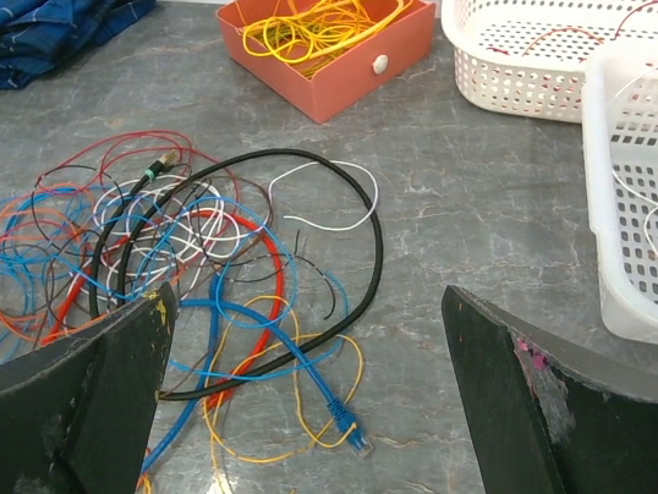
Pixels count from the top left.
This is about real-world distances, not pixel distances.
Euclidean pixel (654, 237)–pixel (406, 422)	0.267 m
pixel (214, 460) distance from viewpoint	0.346 m
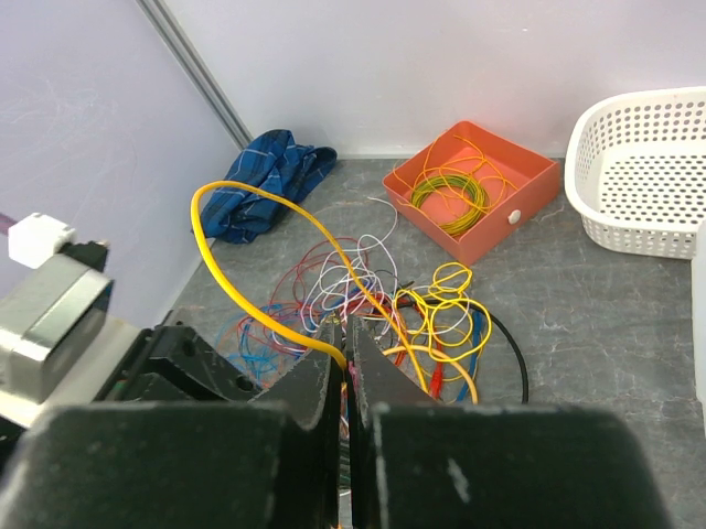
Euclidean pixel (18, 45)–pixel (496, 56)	0.688 m
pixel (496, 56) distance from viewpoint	0.622 m
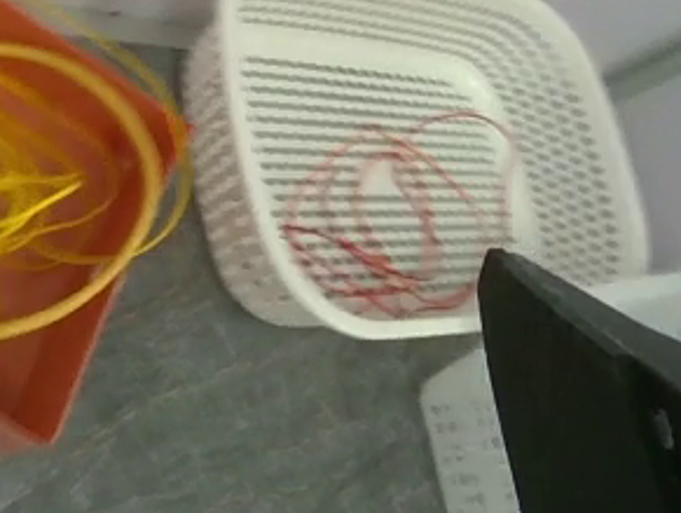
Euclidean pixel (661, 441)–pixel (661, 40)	0.814 m
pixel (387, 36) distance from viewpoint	0.661 m
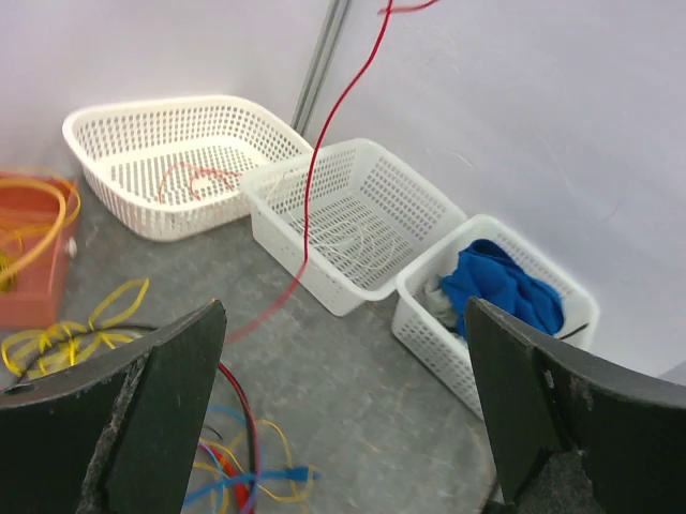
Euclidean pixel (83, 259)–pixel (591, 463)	0.588 m
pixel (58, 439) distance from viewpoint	0.064 m
